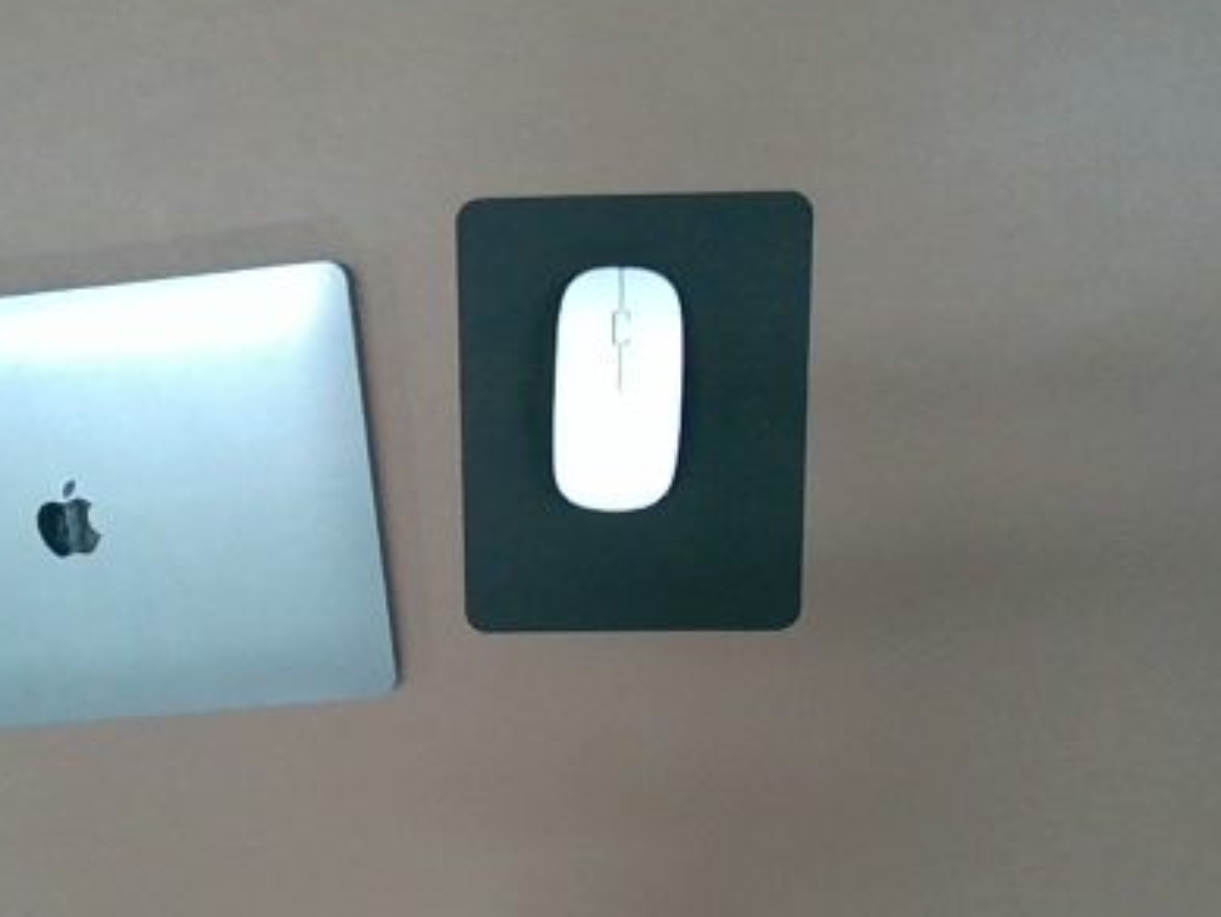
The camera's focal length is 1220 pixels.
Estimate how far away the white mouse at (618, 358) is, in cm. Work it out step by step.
True size ≈ 11.1 cm
Edges: (618, 268), (618, 510)
Size in the image = 510 - 268 = 242 px
Distance from the camera = focal length * true size / size in the image = 1220 * 11.1 / 242 = 56.0 cm
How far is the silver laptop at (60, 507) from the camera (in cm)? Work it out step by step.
True size ≈ 20.9 cm
Edges: (36, 296), (85, 717)
Size in the image = sqrt((85 - 36)^2 + (717 - 296)^2) = 424 px
Distance from the camera = focal length * true size / size in the image = 1220 * 20.9 / 424 = 60.1 cm
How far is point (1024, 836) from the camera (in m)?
0.62
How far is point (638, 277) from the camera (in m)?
0.55
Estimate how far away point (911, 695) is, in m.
0.60
